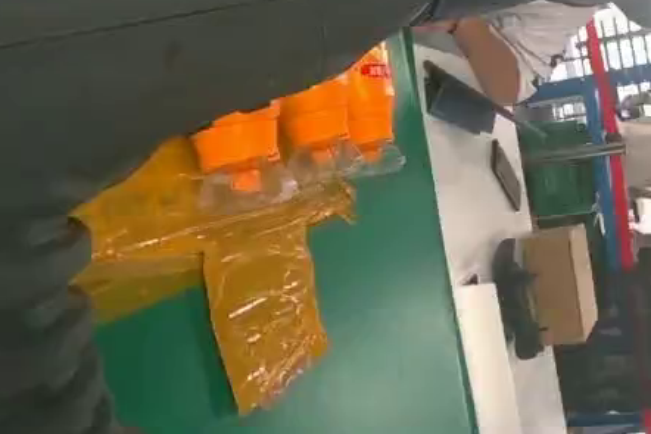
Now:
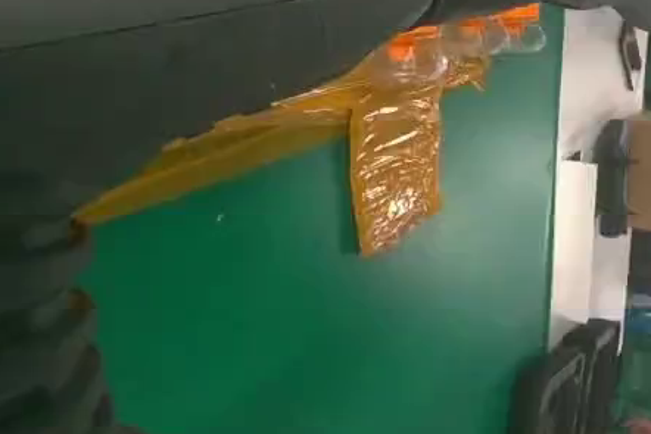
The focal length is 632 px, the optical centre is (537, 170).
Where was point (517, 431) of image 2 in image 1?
out of view
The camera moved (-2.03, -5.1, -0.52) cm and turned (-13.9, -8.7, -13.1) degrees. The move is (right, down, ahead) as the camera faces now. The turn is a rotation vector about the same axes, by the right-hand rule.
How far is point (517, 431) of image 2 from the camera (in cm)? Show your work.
Same point in image 1: out of view, so can't triangulate
Estimated depth ≈ 80.8 cm
